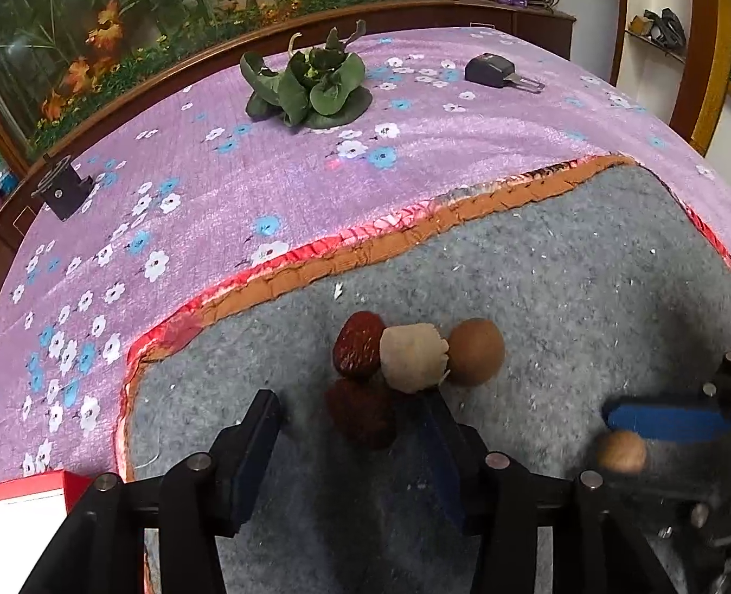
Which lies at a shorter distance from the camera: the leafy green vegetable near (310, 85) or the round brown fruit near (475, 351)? the round brown fruit
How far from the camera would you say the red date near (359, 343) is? roughly 12.4 cm
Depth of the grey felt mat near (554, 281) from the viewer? roughly 14.5 cm
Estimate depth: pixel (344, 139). roughly 24.1 cm
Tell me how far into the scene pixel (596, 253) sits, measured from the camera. roughly 15.1 cm
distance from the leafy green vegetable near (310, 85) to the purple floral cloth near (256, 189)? roughly 12.6 cm
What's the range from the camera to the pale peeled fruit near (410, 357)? roughly 11.3 cm
